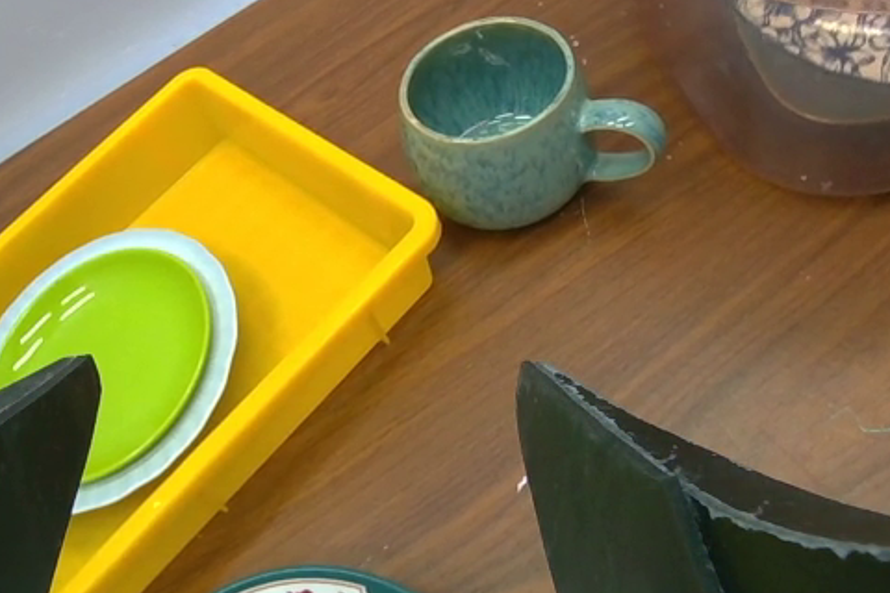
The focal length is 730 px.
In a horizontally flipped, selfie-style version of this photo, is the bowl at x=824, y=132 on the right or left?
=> left
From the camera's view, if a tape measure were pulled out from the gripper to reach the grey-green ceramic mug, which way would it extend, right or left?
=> right
